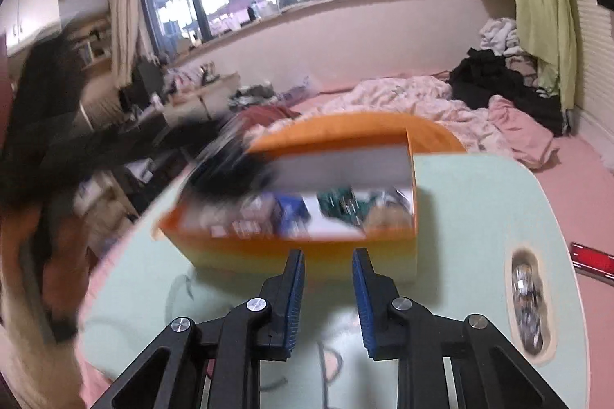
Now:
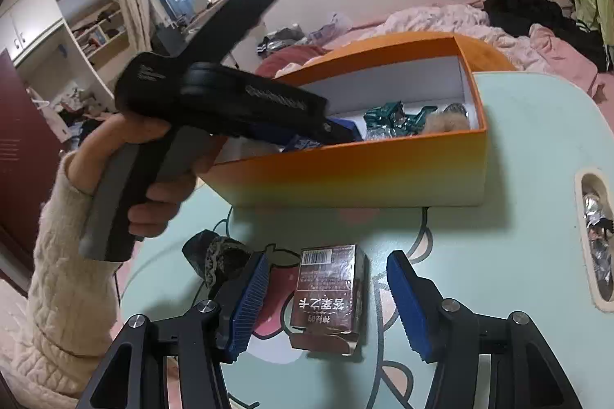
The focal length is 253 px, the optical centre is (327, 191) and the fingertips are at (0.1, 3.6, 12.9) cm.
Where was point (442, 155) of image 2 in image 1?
[379, 243]
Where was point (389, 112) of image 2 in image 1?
[339, 196]
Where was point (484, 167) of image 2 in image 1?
[416, 252]
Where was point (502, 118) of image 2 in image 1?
[443, 200]
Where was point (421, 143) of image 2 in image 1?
[360, 240]
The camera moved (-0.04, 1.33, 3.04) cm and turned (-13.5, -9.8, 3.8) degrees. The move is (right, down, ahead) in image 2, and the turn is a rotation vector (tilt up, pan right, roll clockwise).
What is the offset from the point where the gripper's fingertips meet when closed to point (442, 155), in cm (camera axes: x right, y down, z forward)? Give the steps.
Match in image 1: (379, 243)
Lens distortion: too large to triangulate
Depth ≈ 11.9 cm
Right of the camera ≈ 5.9 cm
Down from the camera ≈ -1.9 cm
Offset = (right, down, depth) - fingertips = (5.9, -1.9, 11.9) - (0.1, 3.6, 12.9) = (5.8, -5.5, -1.0) cm
If I closed now, would that point be between the fingertips? no
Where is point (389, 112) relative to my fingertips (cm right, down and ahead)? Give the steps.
Match in image 1: (339, 196)
Lens distortion: too large to triangulate
Depth ≈ 20.1 cm
Right of the camera ≈ 5.2 cm
Down from the camera ≈ -6.7 cm
Offset = (right, down, depth) - fingertips = (5.2, -6.7, 20.1) - (0.1, 3.6, 12.9) = (5.1, -10.3, 7.2) cm
If I closed now, would that point be between the fingertips? no
